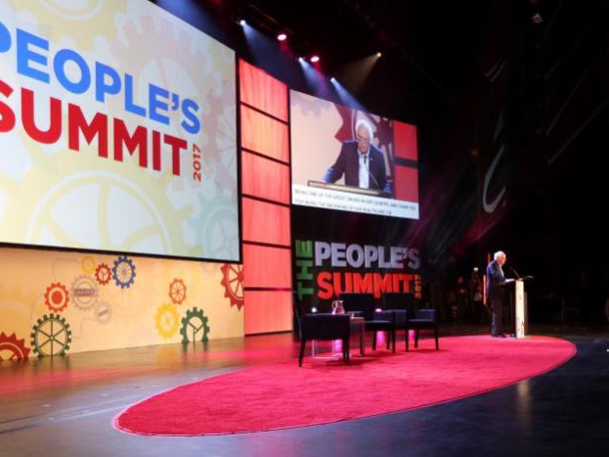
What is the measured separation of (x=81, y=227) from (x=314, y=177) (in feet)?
19.5

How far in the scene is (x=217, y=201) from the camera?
10.6 meters

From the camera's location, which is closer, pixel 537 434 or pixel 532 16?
pixel 537 434

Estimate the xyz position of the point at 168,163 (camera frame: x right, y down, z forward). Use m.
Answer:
(-2.01, -0.95, 9.62)

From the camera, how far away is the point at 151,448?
9.90 feet

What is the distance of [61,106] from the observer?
26.0ft

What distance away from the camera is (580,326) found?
1241 cm

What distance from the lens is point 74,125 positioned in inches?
319

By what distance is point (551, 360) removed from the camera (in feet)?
21.1

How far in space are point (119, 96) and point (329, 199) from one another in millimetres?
5590

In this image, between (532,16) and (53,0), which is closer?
(53,0)

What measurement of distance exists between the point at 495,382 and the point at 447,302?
1276cm

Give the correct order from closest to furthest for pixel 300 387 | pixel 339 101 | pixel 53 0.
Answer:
pixel 300 387, pixel 53 0, pixel 339 101

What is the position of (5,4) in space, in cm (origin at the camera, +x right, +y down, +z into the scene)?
(-339, -254, 739)

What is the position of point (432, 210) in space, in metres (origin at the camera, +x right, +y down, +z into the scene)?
(3.31, -0.45, 16.79)

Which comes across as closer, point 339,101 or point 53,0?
point 53,0

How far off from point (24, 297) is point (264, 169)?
5.43m

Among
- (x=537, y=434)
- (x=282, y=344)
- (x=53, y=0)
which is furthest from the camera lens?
(x=282, y=344)

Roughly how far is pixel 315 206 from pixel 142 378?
25.7ft

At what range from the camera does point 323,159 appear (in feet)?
43.7

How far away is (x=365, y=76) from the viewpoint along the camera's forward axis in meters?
15.0

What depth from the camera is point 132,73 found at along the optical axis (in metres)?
9.08

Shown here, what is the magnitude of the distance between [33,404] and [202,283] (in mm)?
6351
